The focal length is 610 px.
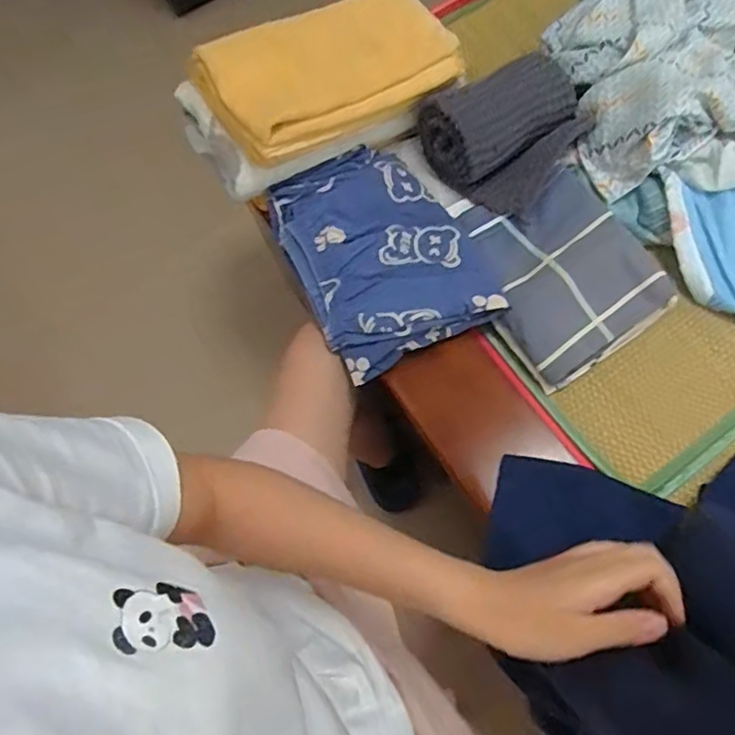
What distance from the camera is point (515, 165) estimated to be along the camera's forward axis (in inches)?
30.22

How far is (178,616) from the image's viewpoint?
0.285m

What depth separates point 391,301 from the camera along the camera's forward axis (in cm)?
68.4

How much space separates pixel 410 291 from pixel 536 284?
0.151 meters

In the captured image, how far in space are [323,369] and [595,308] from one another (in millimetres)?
328

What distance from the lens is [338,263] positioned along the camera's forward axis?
727mm

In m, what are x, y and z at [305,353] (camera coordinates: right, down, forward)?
(-0.068, -0.019, 0.739)

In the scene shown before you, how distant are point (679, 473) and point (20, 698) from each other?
2.100ft

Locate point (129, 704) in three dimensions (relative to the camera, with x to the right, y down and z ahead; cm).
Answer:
(-8.7, 12.6, 24.4)

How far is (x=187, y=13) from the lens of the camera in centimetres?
160.8

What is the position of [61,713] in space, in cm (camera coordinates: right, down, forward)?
(-10.3, 11.8, 22.5)

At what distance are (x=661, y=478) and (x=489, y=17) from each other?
0.762m

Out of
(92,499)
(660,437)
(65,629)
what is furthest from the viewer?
(660,437)

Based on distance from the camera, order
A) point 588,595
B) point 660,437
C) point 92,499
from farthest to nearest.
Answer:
point 660,437 → point 588,595 → point 92,499

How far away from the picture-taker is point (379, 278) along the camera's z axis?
70.8 centimetres

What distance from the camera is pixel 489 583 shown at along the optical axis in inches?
14.91

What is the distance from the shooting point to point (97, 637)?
0.253m

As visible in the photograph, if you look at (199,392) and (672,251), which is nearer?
(672,251)

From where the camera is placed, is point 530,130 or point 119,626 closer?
point 119,626

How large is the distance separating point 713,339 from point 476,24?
0.617 meters

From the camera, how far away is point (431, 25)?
75.1 cm

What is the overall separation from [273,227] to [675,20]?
0.561 m

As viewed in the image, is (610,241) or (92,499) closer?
(92,499)
